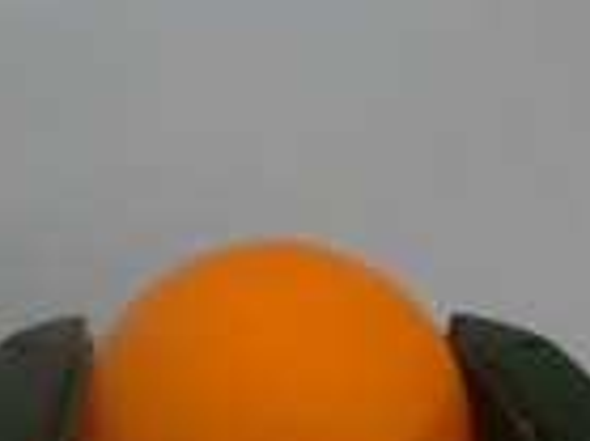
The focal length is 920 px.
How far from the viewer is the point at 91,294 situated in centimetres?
21.3

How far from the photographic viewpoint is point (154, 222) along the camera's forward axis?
0.752ft

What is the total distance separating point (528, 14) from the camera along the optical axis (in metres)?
0.312

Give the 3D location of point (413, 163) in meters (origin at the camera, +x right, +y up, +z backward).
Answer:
(0.032, 0.015, -0.264)

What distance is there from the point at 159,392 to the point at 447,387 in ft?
0.087

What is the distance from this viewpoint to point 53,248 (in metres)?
0.217

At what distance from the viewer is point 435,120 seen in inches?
10.84

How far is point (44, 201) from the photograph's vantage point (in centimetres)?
22.3

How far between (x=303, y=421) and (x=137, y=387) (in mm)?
16

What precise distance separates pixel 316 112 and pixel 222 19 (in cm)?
3.9

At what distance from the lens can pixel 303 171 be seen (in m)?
0.251

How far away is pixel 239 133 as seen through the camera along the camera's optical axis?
0.252m

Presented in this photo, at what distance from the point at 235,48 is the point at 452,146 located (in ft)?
0.220

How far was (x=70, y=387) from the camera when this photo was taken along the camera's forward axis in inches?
3.42

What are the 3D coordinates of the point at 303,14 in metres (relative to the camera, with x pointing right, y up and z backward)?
(0.001, 0.060, -0.283)

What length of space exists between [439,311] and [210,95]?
0.085 m

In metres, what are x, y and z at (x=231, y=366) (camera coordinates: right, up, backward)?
(-0.006, -0.012, -0.077)
